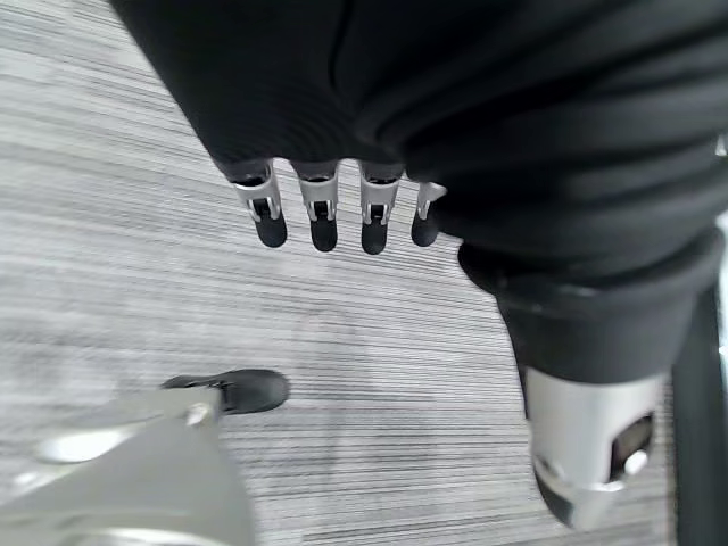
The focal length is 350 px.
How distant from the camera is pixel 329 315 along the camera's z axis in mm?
638

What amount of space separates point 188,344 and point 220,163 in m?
0.518

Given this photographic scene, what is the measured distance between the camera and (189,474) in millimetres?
214

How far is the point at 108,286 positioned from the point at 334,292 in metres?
0.345

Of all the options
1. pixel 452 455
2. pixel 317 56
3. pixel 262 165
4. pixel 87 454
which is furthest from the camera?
pixel 452 455

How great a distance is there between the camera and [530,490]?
0.746 m

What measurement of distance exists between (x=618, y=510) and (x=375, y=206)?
102.7cm

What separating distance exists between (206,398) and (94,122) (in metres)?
0.505

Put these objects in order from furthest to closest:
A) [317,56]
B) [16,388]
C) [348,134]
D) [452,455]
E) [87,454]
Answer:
[452,455], [16,388], [87,454], [348,134], [317,56]

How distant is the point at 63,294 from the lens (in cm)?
50.6

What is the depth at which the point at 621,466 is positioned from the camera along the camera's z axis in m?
0.078

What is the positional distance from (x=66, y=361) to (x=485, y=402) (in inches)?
28.07

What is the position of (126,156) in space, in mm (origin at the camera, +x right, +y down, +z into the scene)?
(-391, -218, 560)

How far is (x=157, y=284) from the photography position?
54.9 cm

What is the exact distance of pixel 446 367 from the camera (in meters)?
0.710

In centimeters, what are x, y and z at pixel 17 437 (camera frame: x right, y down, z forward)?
(-47.8, 19.2, 46.8)

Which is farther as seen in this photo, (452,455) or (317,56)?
(452,455)

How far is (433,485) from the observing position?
2.197 ft

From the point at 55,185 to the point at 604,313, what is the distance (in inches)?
27.91

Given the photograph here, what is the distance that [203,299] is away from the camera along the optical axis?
1.865ft

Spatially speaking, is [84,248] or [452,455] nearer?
[84,248]

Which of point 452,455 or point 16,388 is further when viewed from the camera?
point 452,455

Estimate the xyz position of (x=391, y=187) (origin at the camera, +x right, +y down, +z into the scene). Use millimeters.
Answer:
(7, -42, 139)
